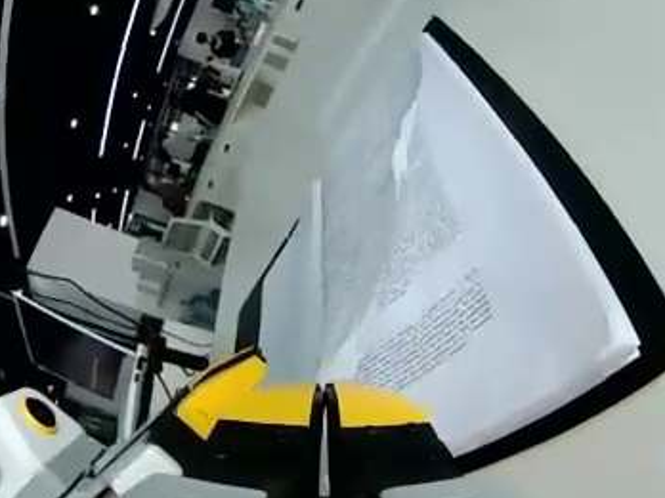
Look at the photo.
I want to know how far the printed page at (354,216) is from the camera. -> The depth is 12.1 in.
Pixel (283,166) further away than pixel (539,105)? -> yes
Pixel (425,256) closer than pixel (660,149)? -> no
